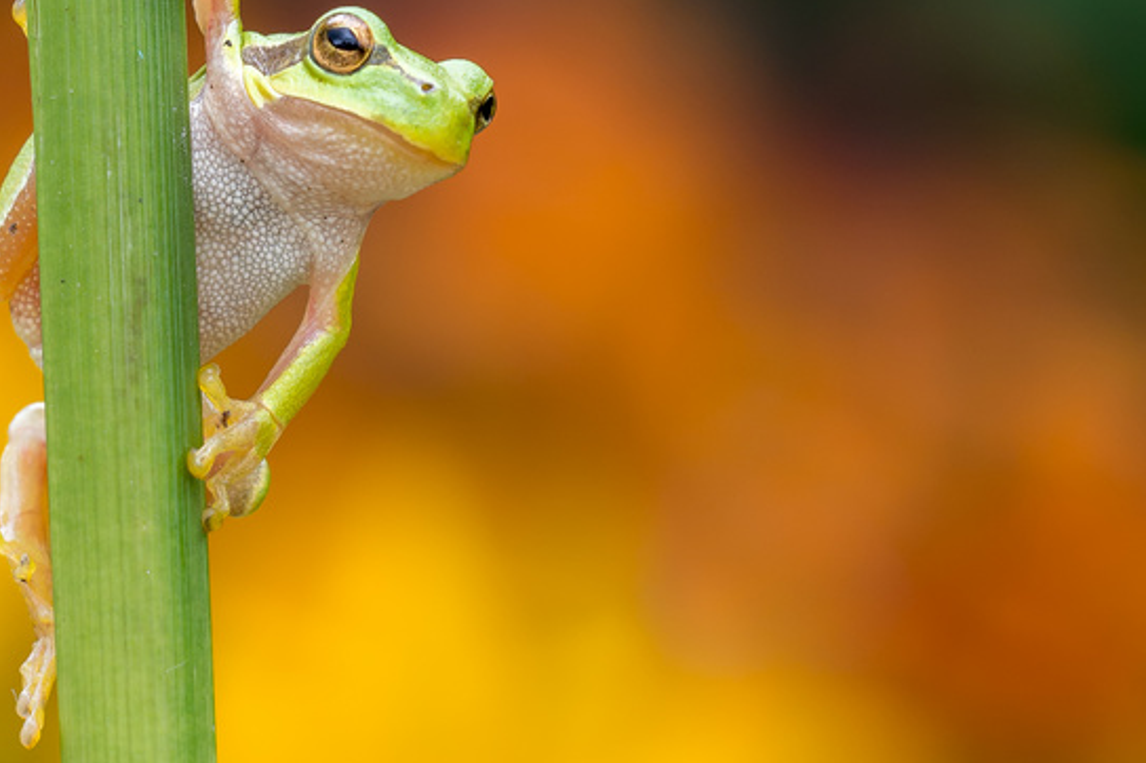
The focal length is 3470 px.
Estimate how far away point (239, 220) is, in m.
0.18
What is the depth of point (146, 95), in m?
0.15
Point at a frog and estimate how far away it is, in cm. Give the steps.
Location: (249, 209)
Opposite edges: (30, 742), (338, 5)
Size in the image = √((338 - 30)² + (742 - 5)²) = 799 px
Physical size ≈ 4.1 cm
Depth = focal length × physical size / size in the image = 3470 × 4.1 / 799 = 17.8 cm
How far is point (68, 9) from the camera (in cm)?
14.8
